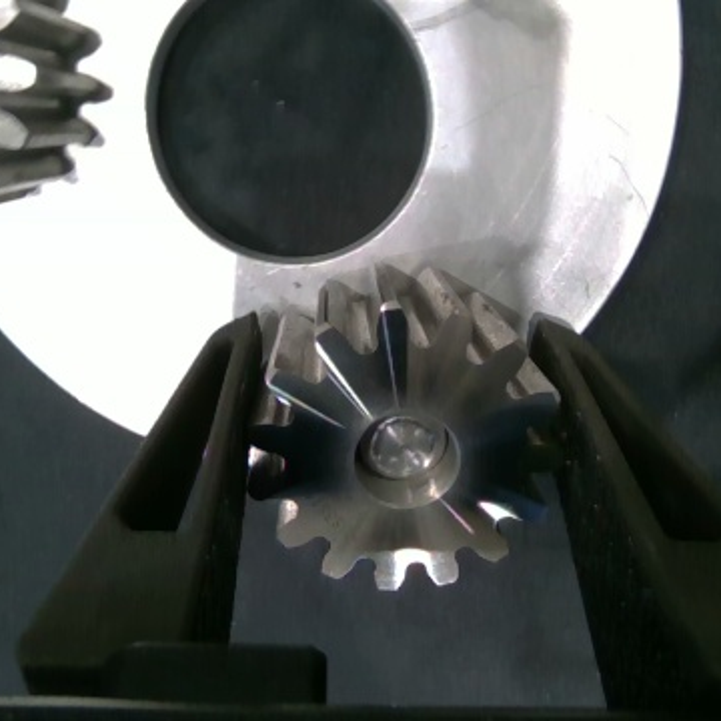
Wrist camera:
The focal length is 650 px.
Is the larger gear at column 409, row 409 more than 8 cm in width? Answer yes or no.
no
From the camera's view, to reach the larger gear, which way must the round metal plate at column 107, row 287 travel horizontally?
right
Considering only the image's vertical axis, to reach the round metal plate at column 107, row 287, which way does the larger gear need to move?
up
